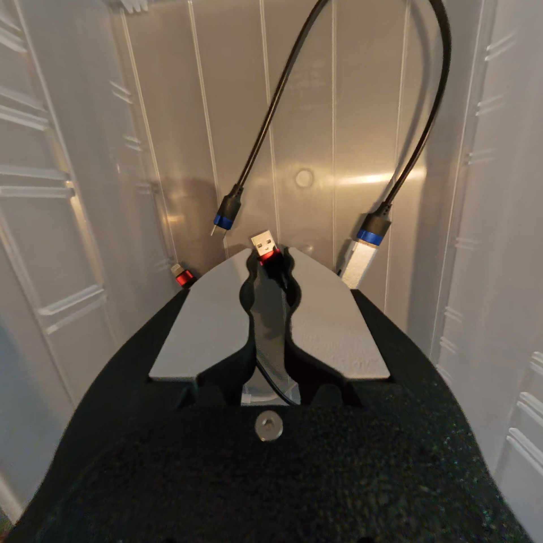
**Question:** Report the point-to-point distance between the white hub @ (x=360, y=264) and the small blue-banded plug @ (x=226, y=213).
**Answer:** roughly 0.086 m

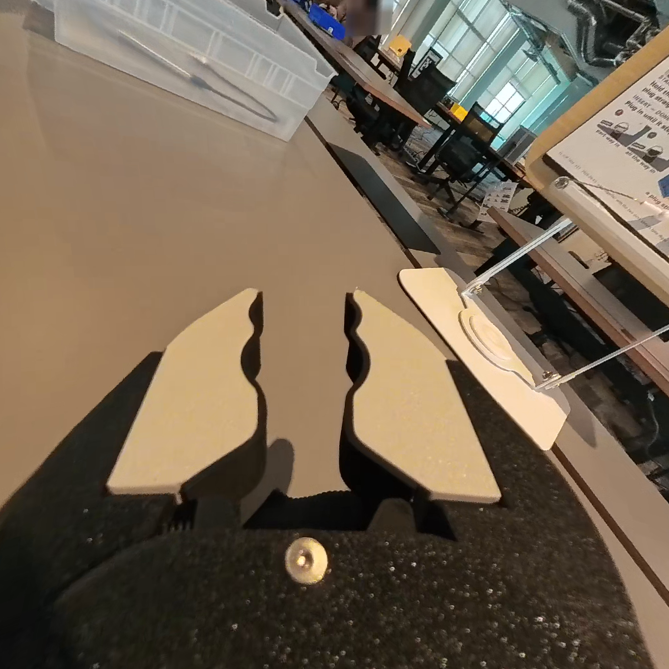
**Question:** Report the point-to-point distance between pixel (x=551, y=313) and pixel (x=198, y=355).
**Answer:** roughly 1.833 m

